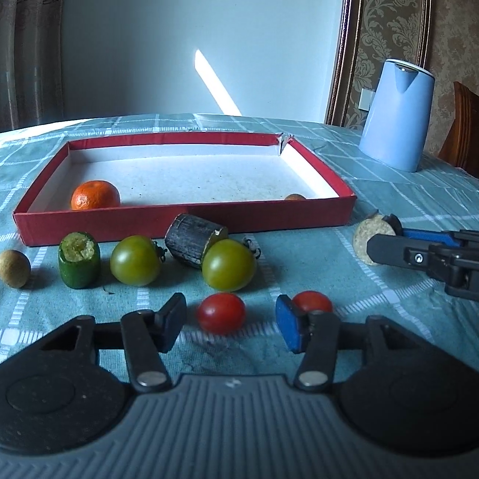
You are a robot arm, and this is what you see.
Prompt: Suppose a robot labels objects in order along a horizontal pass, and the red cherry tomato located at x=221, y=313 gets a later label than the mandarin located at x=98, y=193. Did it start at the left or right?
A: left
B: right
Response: A

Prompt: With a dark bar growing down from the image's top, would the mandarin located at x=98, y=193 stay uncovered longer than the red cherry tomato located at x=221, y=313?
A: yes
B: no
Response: B

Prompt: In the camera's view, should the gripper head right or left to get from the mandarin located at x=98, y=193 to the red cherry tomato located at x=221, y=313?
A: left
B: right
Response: B

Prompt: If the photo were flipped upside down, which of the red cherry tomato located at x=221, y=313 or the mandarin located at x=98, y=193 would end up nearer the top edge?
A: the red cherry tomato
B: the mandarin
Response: A

